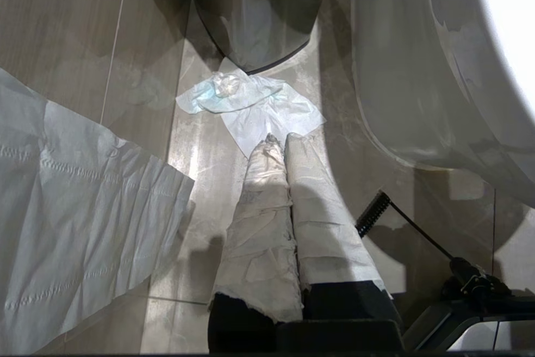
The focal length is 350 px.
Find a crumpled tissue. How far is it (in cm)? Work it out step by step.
Pixel: (248, 102)
Endpoints: (231, 136), (273, 78)
Size in the image = sqrt((273 - 231)^2 + (136 - 78)^2) = 72 px
True size: about 13.5 cm
Distance = focal length * true size / size in the image = 350 * 13.5 / 72 = 65.6 cm
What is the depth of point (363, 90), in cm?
65.3
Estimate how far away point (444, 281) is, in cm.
63.0
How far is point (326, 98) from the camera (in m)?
0.674
